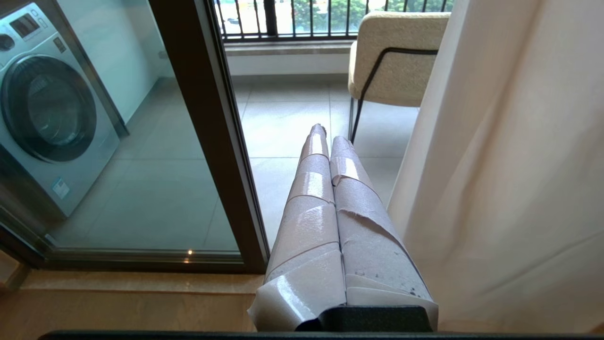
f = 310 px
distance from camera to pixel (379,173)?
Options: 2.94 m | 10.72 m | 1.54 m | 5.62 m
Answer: 1.54 m
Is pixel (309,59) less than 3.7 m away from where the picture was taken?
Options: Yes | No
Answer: Yes
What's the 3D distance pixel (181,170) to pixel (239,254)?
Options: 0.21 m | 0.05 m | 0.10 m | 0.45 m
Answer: 0.45 m
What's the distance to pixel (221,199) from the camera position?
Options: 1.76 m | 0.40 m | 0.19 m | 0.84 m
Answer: 0.84 m
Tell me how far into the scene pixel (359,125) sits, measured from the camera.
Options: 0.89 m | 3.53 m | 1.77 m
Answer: 1.77 m
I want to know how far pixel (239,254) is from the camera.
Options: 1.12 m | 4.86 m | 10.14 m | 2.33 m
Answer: 1.12 m
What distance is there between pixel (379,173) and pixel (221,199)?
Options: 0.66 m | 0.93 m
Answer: 0.93 m
